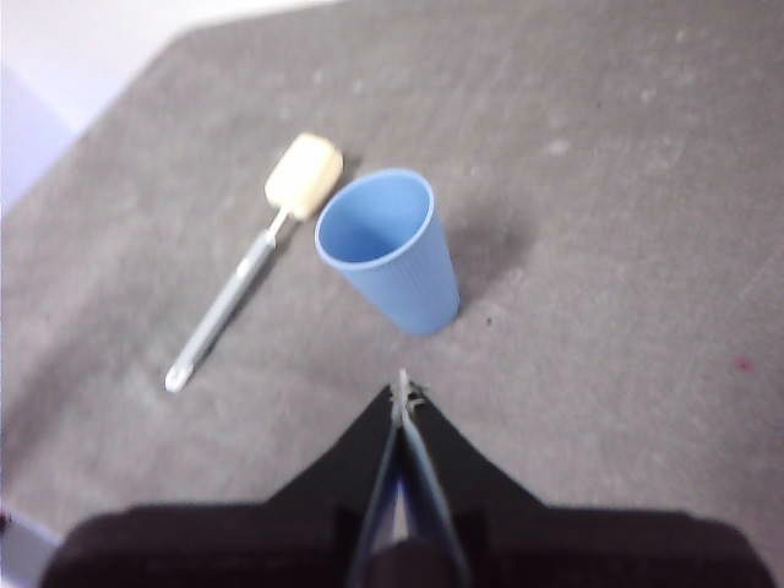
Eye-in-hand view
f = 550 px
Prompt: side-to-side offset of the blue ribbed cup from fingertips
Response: 1.5 cm left.

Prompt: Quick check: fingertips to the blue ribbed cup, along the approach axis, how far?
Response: Approx. 28.1 cm.

